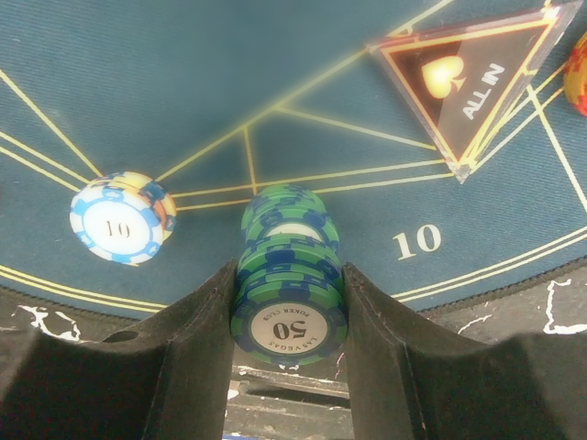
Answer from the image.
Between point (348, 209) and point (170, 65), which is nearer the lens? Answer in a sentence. Between point (170, 65) and point (348, 209), the one that comes first in depth is point (170, 65).
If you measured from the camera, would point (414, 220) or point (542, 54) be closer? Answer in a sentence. Checking point (414, 220) against point (542, 54), the one with less depth is point (542, 54).
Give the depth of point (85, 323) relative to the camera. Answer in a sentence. The camera sees point (85, 323) at a depth of 9 in.
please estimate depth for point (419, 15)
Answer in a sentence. The distance between the lens and point (419, 15) is 5 in.
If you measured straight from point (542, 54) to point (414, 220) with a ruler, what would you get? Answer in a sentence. Point (414, 220) lies at a distance from point (542, 54) of about 3 in.
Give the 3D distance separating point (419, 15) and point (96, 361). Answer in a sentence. The estimated distance from point (96, 361) to point (419, 15) is 6 in.
